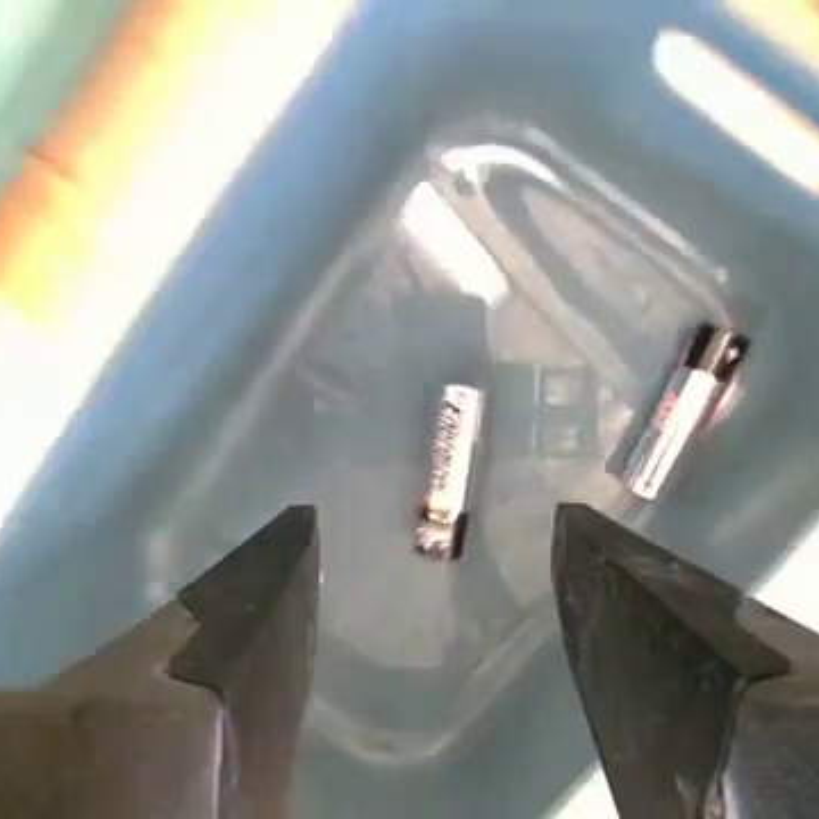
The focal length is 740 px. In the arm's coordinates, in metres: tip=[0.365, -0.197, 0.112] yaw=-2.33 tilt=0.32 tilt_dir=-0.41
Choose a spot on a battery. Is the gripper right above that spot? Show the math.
Battery: pixel (458, 410)
Spot straight below the gripper: (435, 457)
Error right in the image ≈ 0.006 m
Error up in the image ≈ 0.014 m
Image right, in the arm's axes = (cos(yaw), sin(yaw)) = (cos(-2.33), sin(-2.33)) = (-0.688, -0.725)
Image up, in the arm's axes = (-sin(yaw), cos(yaw)) = (0.725, -0.688)
Move = error right × image right + error up × image up = 0.006 × (-0.688, -0.725) + 0.014 × (0.725, -0.688) = (0.006, -0.014) m
Goal = tip + move = (0.365, -0.197) + (0.006, -0.014) = (0.371, -0.211) m
Distance to move = √(0.006² + (-0.014)²) = 0.015 m
Lined up (within 0.02 m)? 0.015 < 0.02, so yes
